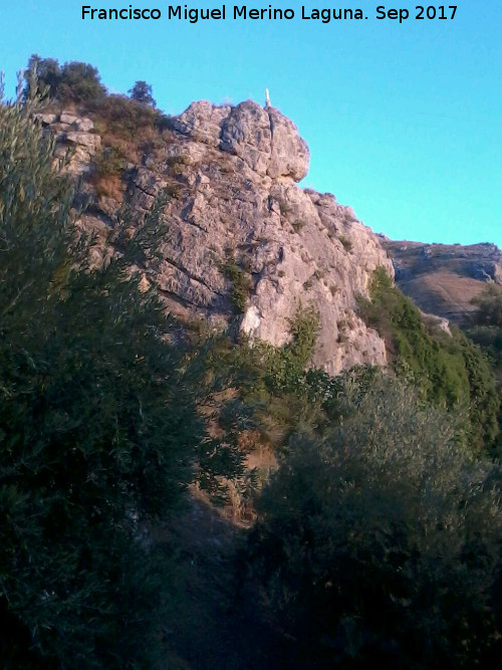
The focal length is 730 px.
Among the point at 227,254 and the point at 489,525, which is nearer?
the point at 489,525

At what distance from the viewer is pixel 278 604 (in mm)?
8195

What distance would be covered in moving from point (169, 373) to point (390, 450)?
153 inches

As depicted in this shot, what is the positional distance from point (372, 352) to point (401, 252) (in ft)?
138

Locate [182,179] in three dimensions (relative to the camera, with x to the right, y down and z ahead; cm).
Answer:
(-161, -363, 1708)

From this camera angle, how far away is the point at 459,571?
7.21 m

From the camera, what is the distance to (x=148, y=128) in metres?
18.4

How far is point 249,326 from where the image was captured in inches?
598

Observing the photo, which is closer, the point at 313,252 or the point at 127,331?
the point at 127,331

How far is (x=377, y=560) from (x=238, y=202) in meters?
11.0

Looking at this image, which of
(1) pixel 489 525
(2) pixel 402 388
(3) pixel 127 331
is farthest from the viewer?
(2) pixel 402 388

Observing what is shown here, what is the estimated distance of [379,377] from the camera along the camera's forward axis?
1429cm

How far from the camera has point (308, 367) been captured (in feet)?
51.8

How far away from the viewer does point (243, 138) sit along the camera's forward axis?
18766 millimetres

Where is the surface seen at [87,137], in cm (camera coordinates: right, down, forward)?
(-386, -468, 1731)

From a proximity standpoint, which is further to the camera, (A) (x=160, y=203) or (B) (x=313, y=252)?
(B) (x=313, y=252)

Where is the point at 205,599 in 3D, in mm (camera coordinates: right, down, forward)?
(-578, 3339, 9250)

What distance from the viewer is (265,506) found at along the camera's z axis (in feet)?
28.2

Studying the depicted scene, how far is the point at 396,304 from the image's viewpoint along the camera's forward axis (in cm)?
2088

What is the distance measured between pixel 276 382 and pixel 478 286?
27.1 meters

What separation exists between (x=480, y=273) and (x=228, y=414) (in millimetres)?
39695

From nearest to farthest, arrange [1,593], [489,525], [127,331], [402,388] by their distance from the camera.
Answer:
[1,593] → [127,331] → [489,525] → [402,388]

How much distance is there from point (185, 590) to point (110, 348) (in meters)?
4.93
